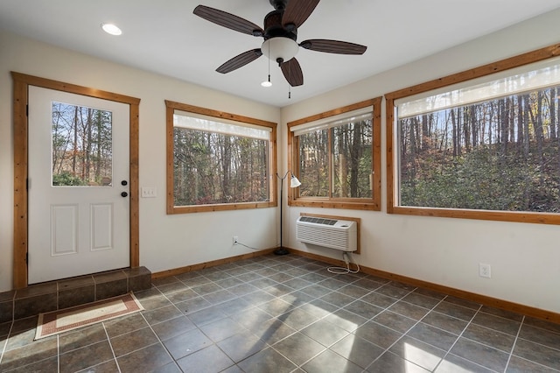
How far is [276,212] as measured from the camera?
4.90m

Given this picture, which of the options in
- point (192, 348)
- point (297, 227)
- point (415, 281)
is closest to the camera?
point (192, 348)

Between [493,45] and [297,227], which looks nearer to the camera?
[493,45]

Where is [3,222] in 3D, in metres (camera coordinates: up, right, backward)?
(-0.35, -2.65, -2.52)

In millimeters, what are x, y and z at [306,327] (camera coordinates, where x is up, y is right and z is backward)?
(-1183, 223, -2201)

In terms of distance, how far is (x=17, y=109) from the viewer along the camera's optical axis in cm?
259

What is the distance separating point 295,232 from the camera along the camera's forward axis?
15.5ft

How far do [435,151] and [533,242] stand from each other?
1261 mm

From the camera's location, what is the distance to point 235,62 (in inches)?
94.0

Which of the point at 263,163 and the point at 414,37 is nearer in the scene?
the point at 414,37

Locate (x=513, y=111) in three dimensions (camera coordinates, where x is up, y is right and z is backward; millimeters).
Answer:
(733, 2284, -2576)

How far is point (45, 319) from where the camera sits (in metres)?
2.35

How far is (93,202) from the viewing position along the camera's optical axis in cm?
300

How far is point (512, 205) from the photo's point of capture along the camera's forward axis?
255cm

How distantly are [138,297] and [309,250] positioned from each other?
8.45 feet

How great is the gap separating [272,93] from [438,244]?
3121mm

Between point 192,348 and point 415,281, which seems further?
point 415,281

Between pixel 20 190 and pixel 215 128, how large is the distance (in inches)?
92.6

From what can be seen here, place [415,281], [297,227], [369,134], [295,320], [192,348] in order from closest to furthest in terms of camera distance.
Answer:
1. [192,348]
2. [295,320]
3. [415,281]
4. [369,134]
5. [297,227]

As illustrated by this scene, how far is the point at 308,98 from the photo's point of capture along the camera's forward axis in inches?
177

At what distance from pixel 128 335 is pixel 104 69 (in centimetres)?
287

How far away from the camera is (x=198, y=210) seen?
3828mm

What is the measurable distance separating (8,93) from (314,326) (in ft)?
11.9
